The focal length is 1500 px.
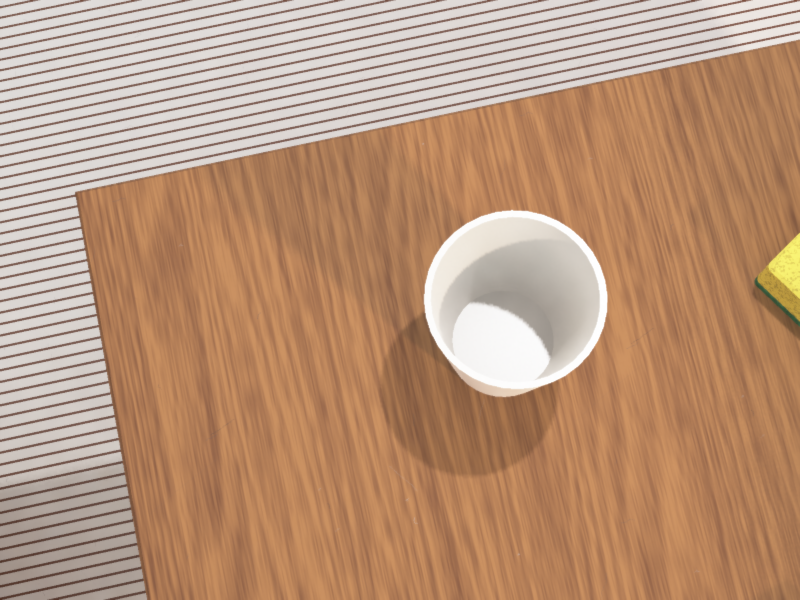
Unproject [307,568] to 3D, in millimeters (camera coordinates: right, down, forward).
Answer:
(-49, 142, 790)

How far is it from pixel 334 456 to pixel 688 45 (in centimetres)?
101.1

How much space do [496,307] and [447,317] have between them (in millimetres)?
44

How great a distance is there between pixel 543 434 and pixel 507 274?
0.09m

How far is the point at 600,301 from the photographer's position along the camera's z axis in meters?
0.71

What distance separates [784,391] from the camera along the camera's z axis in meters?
0.81

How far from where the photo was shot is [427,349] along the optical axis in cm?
81.6

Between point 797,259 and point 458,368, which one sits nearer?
point 458,368

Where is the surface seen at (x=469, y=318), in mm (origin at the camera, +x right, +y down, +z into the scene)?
(38, 10, 815)

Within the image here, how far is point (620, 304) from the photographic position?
0.82 m

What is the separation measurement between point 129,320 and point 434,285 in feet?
0.63

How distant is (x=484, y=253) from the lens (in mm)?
760

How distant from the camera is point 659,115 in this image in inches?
33.24

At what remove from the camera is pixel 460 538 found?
31.23 inches

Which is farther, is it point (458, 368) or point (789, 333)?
point (789, 333)

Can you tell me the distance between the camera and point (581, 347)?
721mm

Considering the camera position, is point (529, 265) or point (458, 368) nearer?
point (458, 368)
